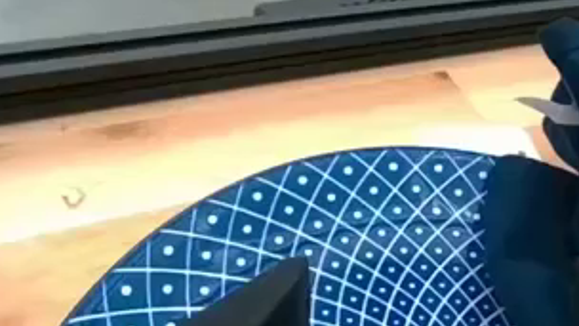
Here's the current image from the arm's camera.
Prompt: Next: depth of the surface at (x=301, y=18) minus depth of the surface at (x=578, y=235). Measure in cm. Number only.
Response: 10.2

Prompt: So how far is the surface at (x=435, y=103) from the surface at (x=229, y=21)? Measure in cm. Number only.
Response: 9.5

Prompt: Check which of the surface at (x=160, y=6) and the surface at (x=229, y=21) is farther from the camera.
Response: surface at (x=160, y=6)

Prompt: Looking at this photo, what's the depth of the surface at (x=435, y=103)? Measure in cm. Number only.
Response: 26.7

Prompt: What's the camera's distance to the surface at (x=332, y=101)? Measure in cm. Number only.
Response: 26.3

